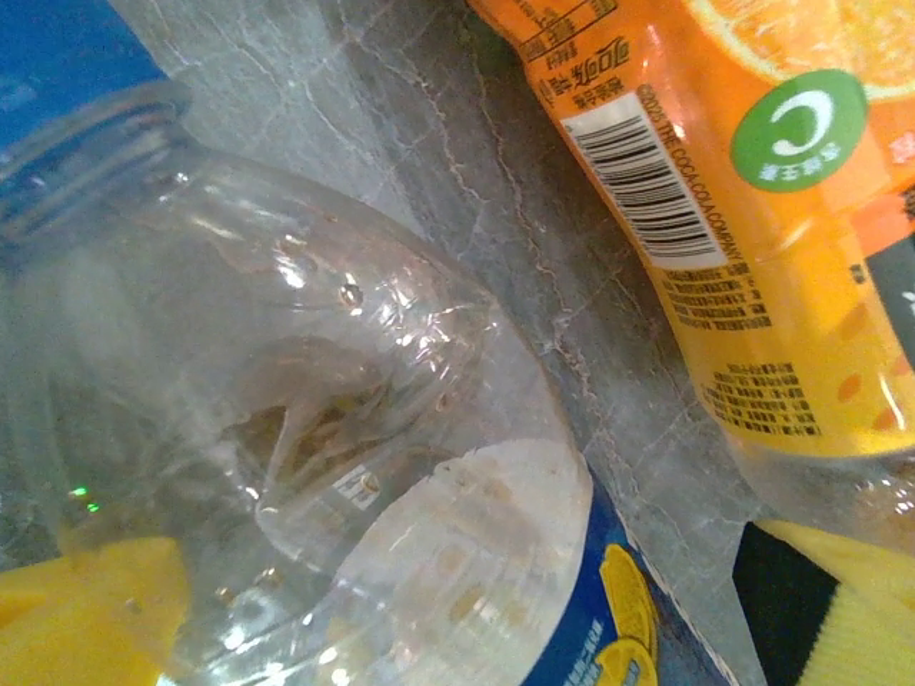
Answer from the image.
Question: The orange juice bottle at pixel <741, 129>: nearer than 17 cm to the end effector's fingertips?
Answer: Yes

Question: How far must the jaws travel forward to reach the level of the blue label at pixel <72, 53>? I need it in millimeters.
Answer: Approximately 25 mm

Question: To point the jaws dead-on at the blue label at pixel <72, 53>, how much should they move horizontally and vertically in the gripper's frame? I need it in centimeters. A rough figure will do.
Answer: Left: 6 cm; up: 7 cm

